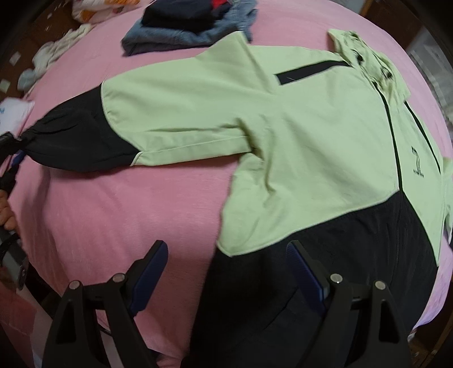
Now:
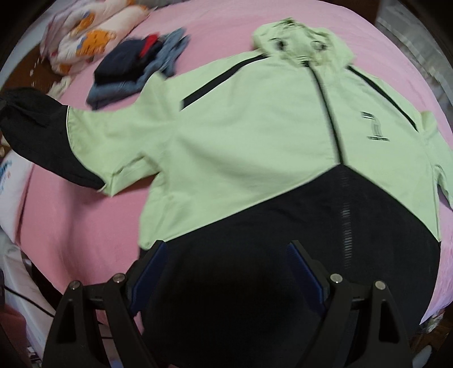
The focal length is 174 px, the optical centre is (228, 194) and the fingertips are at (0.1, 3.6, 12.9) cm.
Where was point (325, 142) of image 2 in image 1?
[393, 167]
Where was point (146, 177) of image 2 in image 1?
[230, 154]
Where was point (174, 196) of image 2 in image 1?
[276, 189]
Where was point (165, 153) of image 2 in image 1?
[270, 130]
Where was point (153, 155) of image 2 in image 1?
[254, 128]
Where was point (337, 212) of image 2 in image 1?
[393, 231]
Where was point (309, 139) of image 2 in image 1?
[385, 162]
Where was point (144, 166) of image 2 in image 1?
[239, 138]
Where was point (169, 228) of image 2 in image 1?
[269, 230]
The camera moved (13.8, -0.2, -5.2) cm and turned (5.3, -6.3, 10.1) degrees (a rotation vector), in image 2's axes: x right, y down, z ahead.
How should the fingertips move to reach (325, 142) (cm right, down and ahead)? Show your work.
Same point in image 1: (393, 167)
Lens distortion: too large to triangulate
Estimated depth: about 21.0 cm
Right of the camera: about 13.8 cm
Down from the camera: about -7.4 cm
Offset = (right, down, depth) - fingertips = (13.8, -7.4, 21.0) - (0.1, 3.6, 12.9) = (13.7, -11.0, 8.1) cm
If I closed now, would that point be between the fingertips? no
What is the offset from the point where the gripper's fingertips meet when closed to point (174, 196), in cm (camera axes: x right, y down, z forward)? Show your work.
Same point in image 1: (276, 189)
Lens distortion: small
With the camera's turn undone = (276, 189) rotated by (-5.3, 6.3, -10.1) degrees = (297, 195)
Shift in x = 297 - 174 = 123 px
Pixels from centre = 297 - 228 = 69 px
Depth = (focal length * move right - pixels from centre * move ahead) / shift = (174 * 13.8 - 69 * (-5.2)) / 123 = (2401.2 - (-358.8)) / 123 = 2760 / 123 = 22.4 cm
Right of the camera: about -7.1 cm
Down from the camera: about 0.2 cm
Offset = (right, down, depth) - fingertips = (-7.1, 0.2, 22.4) - (0.1, 3.6, 12.9) = (-7.2, -3.4, 9.5) cm
If I closed now, would that point be between the fingertips? no
